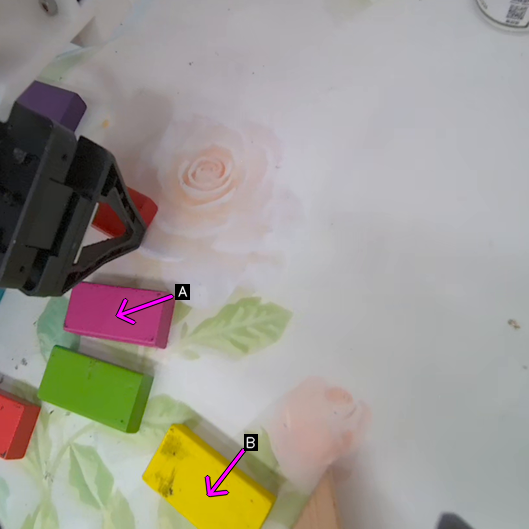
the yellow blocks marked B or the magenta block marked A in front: the yellow blocks
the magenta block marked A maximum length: 6 cm
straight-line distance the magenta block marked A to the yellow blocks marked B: 10 cm
